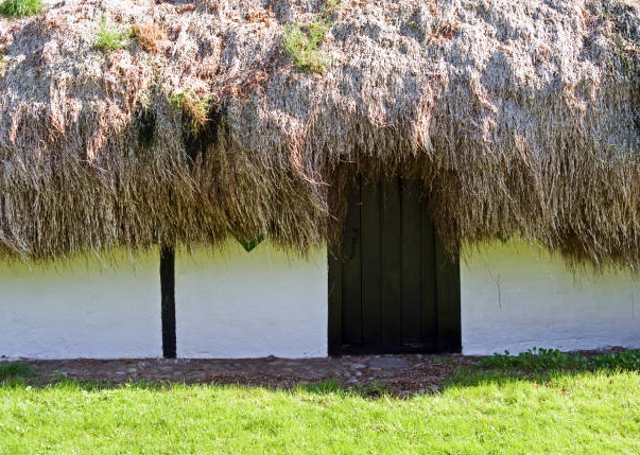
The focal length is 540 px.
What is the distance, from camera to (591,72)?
4446 mm

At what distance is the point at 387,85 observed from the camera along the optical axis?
442cm

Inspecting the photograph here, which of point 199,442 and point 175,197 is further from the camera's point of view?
point 175,197

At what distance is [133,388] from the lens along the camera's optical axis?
4000 millimetres

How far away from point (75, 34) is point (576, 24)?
444cm

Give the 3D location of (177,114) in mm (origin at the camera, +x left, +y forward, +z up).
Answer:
(1157, 4395, 924)

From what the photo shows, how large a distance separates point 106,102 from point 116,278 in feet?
5.04

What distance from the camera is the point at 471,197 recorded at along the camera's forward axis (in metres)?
4.39

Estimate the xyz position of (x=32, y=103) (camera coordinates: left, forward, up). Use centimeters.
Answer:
(236, 444, 102)

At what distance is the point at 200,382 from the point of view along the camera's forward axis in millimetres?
4212

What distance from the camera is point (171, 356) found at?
4.84 meters

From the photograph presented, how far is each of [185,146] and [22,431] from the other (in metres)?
2.30

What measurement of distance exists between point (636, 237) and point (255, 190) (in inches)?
127

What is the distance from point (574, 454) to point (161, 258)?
3508 millimetres

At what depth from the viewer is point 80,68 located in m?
4.58

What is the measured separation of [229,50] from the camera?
4795 mm

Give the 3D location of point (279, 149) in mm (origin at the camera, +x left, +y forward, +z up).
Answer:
(319, 4274, 621)

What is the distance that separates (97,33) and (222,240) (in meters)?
2.18

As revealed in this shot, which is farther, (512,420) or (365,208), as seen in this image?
(365,208)

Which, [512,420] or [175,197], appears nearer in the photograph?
[512,420]

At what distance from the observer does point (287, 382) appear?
4.22 metres
